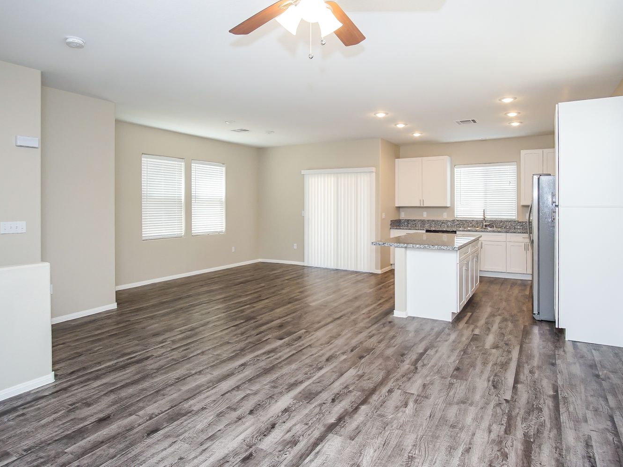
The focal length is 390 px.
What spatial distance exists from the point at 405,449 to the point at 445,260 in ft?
8.69

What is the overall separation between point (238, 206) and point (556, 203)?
617cm

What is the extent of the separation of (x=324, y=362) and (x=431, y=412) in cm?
104

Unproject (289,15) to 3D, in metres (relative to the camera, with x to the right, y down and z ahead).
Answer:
(-0.12, -1.19, 2.16)

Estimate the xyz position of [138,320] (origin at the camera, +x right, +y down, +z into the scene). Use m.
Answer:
(-1.95, 0.98, 4.54)

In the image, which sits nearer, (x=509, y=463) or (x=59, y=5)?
(x=509, y=463)

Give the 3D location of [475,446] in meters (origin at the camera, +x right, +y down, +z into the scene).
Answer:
(0.87, 1.13, 2.07)

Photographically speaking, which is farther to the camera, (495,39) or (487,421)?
(495,39)

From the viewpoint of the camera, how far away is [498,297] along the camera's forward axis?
5506 mm

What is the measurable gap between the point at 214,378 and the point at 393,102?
12.5 feet

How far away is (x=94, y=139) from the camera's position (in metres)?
4.82

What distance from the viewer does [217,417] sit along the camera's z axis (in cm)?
242

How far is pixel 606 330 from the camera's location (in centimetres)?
354

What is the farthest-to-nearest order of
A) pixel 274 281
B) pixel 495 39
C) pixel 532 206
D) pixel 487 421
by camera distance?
pixel 274 281 > pixel 532 206 > pixel 495 39 > pixel 487 421

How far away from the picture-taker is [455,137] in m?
7.39

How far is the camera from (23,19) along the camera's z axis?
9.37 ft

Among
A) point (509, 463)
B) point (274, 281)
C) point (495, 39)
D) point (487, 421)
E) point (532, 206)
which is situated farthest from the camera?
point (274, 281)

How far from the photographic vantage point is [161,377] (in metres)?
3.02

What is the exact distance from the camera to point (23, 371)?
283cm

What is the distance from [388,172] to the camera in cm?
781

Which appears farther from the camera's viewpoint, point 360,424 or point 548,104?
point 548,104

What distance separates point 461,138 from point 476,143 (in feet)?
1.32

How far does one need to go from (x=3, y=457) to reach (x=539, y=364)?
3.60 m
